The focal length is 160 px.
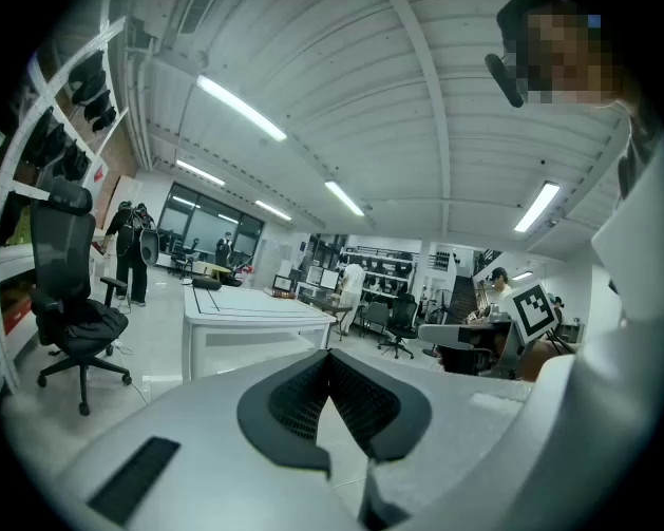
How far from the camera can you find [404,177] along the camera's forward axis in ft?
7.538

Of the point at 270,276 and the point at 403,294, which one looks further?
the point at 270,276

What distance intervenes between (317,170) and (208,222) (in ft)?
12.622

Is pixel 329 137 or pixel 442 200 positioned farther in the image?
pixel 442 200

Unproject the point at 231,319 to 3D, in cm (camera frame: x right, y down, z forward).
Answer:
(-36.9, 19.8, 51.3)

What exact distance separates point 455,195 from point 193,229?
6.365m

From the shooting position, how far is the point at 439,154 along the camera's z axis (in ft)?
5.243

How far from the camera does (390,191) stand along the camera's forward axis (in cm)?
279.0

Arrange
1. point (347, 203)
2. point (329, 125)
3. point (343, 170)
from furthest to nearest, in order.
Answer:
point (347, 203)
point (343, 170)
point (329, 125)

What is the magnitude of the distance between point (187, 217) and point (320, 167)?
4.106 metres

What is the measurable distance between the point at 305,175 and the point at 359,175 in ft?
3.686

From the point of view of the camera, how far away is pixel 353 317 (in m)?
3.127

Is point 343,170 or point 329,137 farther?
point 343,170

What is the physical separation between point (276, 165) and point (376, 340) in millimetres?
4181

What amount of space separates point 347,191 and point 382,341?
326.0cm

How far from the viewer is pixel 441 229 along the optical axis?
3.259m

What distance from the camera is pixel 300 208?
4.694 meters

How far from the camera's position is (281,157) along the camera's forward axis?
8.349 ft

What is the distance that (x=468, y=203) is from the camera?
209.4cm

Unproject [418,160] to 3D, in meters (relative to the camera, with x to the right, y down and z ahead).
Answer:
(1.212, -1.470, 1.857)

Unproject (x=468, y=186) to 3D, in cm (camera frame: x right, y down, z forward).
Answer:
(208.4, -122.3, 187.4)

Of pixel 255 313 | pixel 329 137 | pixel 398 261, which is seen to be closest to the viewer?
pixel 255 313

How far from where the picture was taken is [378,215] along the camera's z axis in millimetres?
3876
